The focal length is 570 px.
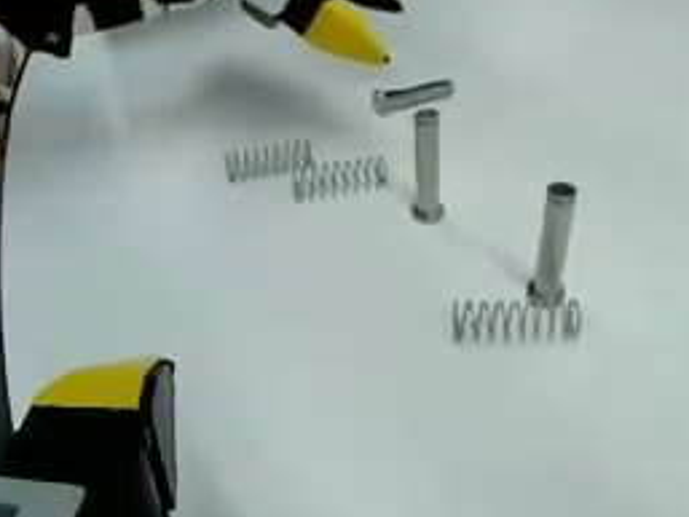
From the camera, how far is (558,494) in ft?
0.567

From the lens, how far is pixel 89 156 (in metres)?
0.365

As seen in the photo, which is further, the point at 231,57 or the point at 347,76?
the point at 231,57

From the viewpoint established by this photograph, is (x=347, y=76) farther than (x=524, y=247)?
Yes

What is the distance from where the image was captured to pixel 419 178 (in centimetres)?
27.6

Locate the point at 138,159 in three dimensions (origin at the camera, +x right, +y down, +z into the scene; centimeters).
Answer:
(-13.9, -5.9, 35.9)

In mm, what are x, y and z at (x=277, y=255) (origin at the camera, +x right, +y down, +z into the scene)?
(-33, -1, 279)

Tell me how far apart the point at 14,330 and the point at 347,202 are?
7.53 inches

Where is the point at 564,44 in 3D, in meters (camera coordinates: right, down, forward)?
(0.194, -0.189, 0.452)

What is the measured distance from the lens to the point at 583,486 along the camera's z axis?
6.81 inches

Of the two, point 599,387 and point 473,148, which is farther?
point 473,148

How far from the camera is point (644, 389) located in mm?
197

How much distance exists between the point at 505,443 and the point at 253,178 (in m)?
0.209

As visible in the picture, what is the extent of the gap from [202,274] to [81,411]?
0.195 metres

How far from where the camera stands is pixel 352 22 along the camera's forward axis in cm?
27.3

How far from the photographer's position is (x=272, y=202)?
12.29 inches

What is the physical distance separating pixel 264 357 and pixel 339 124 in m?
0.192

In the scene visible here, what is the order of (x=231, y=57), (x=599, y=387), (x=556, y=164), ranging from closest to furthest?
(x=599, y=387)
(x=556, y=164)
(x=231, y=57)

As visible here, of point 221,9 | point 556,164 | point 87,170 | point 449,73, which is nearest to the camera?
point 556,164

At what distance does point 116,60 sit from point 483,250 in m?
0.414

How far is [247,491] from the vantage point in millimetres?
188

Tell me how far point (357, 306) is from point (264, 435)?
0.074 meters

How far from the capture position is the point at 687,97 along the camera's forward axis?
36.3cm
